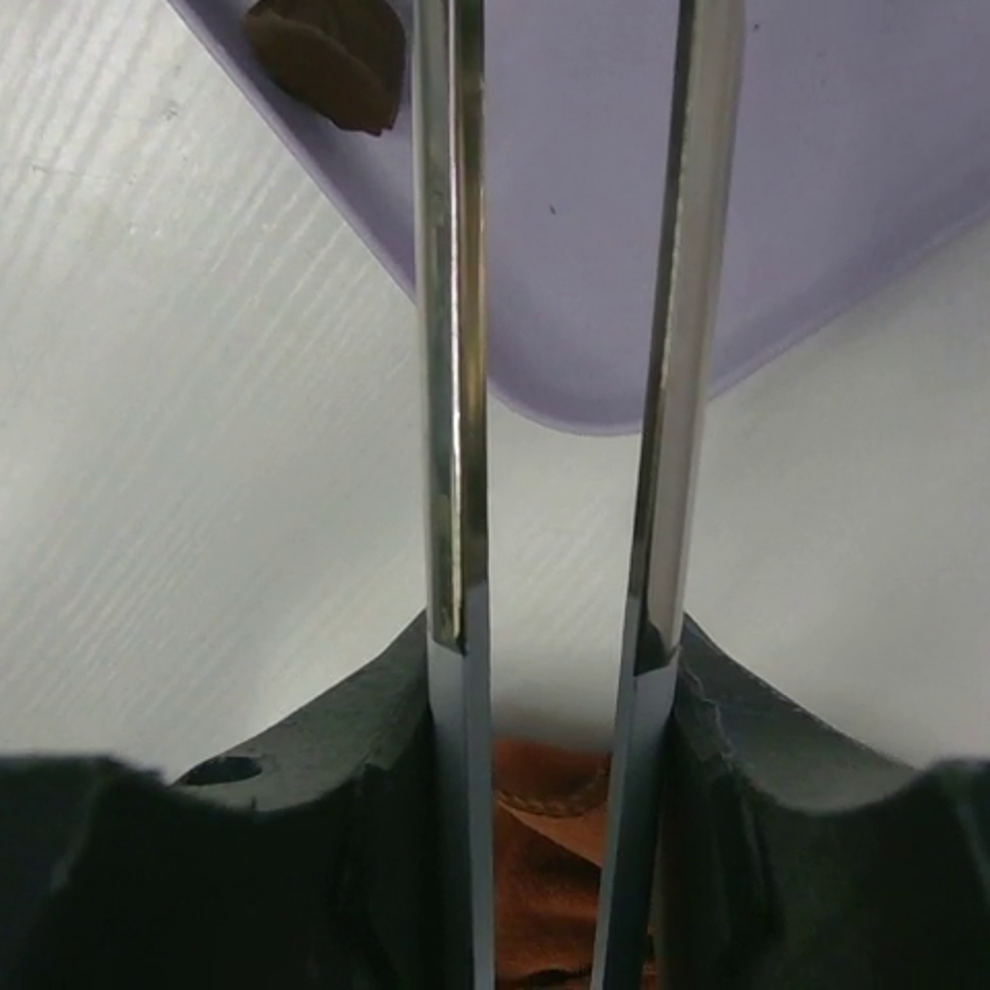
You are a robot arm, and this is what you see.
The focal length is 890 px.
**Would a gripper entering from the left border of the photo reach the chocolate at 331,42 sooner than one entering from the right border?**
yes

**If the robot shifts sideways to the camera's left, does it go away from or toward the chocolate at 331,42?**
toward

